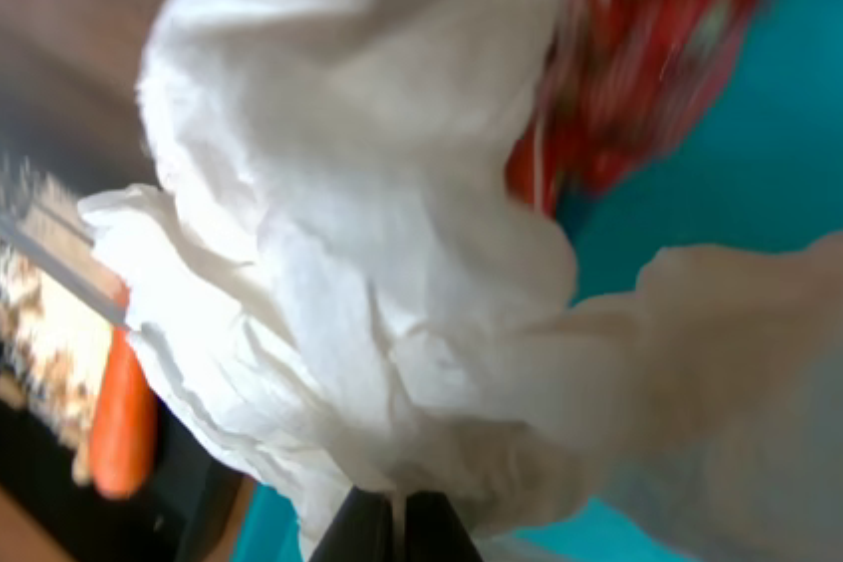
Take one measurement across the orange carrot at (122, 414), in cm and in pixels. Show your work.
True span ≈ 2.8 cm
Edge pixels: (97, 412), (156, 418)
Span in the image = √((156 - 97)² + (418 - 412)²) = 59 px
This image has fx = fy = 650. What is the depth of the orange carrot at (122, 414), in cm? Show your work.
Distance from the camera = focal length × true span / span in the image = 650 × 2.8 / 59 = 30.8 cm
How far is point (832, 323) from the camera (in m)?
0.157
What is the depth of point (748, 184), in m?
0.178
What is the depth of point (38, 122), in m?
0.291
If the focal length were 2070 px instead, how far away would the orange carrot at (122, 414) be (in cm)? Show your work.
Distance from the camera = focal length × true span / span in the image = 2070 × 2.8 / 59 = 98.2 cm
